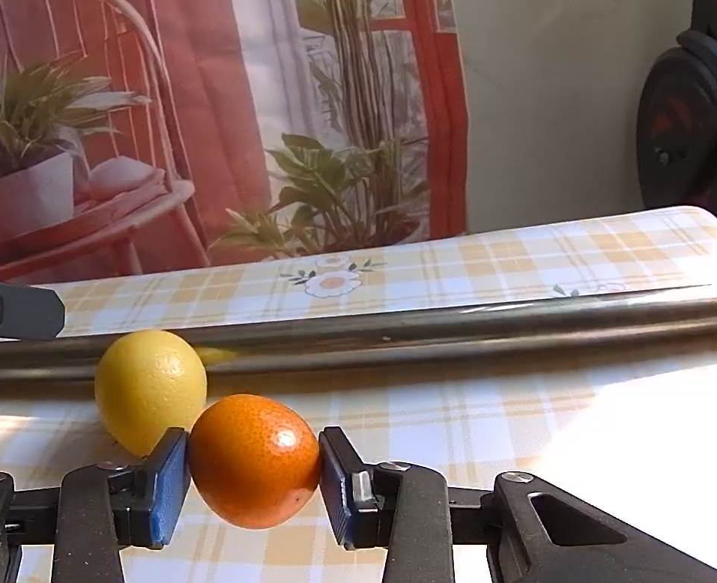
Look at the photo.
3D dist the spot at <557, 464> to the orange at <256, 461>: 15.7 cm
the spot at <445, 189> depth (from camera): 97.0 cm
the orange at <256, 461> depth value: 12.4 cm
depth of the spot at <351, 204>: 87.0 cm
the spot at <323, 178> distance from the spot at <285, 392>: 58.7 cm
spatial distance the spot at <667, 424> to the spot at <351, 204>: 68.4 cm
nearest to cam (the spot at <519, 429>|the spot at <323, 178>): the spot at <519, 429>
depth reading for the spot at <285, 392>: 28.8 cm
